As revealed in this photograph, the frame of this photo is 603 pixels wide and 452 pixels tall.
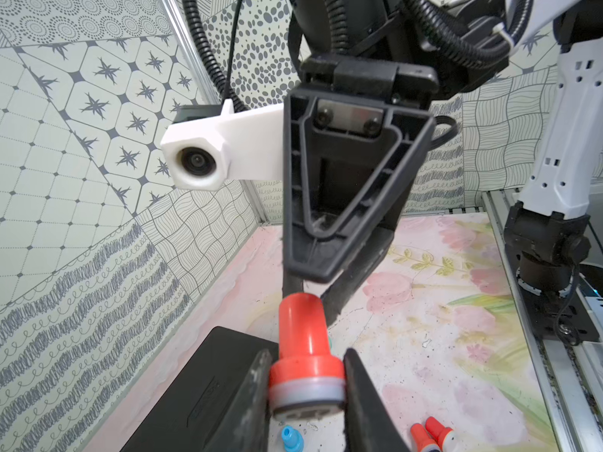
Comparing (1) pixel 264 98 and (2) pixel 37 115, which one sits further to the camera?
(1) pixel 264 98

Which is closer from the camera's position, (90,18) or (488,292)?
(488,292)

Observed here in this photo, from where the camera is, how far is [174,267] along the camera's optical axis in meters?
0.70

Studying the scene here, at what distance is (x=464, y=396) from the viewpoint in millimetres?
351

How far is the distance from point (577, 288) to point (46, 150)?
953 mm

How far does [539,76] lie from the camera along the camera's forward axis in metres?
0.51

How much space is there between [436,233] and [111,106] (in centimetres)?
81.0

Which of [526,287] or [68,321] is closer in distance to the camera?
[526,287]

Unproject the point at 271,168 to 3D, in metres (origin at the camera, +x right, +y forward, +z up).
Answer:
(-0.019, 0.164, 0.035)

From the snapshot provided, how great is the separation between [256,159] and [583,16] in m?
0.37

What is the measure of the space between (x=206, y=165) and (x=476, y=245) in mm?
588

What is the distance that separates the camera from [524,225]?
0.37 meters

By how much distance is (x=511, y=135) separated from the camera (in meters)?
0.59

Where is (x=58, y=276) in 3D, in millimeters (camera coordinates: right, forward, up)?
(-457, 493, -89)

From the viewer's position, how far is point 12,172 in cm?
44.7

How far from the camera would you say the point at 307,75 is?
0.13 meters

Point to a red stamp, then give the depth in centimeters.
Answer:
(300, 321), 8.9 centimeters

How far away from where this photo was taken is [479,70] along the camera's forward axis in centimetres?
17.9
